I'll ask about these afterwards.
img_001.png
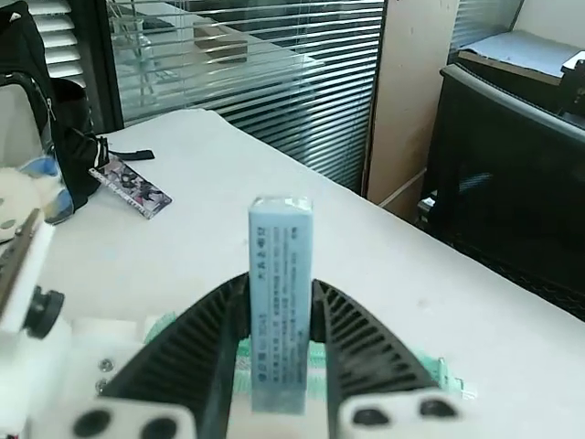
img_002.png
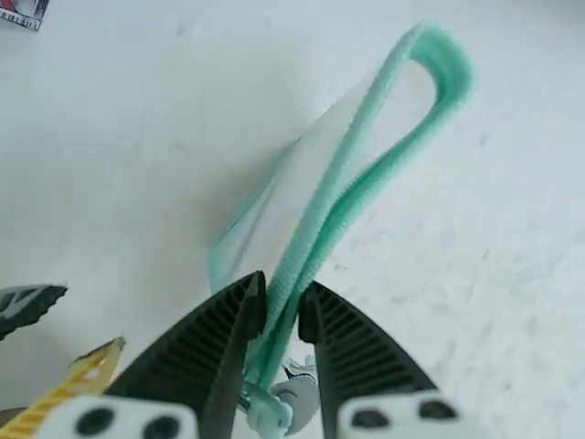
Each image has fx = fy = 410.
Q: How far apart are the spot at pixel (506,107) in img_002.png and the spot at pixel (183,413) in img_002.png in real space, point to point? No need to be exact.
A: roughly 33 cm
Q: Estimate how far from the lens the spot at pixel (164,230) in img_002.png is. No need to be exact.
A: roughly 32 cm
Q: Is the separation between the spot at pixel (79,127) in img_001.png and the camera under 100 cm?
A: yes
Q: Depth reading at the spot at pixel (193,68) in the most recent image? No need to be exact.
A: roughly 34 cm
